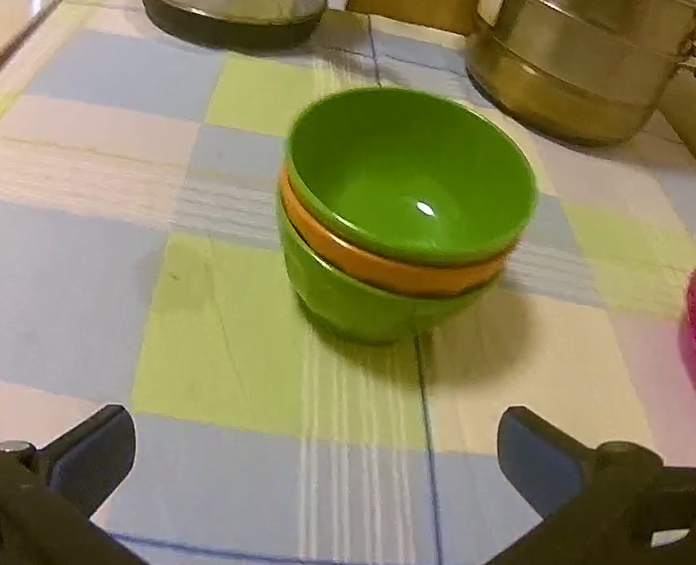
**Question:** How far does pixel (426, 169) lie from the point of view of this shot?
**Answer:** 421 millimetres.

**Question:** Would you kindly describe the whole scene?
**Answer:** A stack of green and orange bowls stands on a checked surface, with shiny metal containers behind it. Part of a pink object shows at the right edge, and two dark gripper fingers reach in from the bottom corners.

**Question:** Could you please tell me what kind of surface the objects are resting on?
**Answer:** They are resting on a flat surface with a checked pattern of blue, green and cream.

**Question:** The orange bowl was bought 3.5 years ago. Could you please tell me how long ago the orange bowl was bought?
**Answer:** The orange bowl was bought 3.5 years ago.

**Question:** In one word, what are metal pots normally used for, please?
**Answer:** Cooking

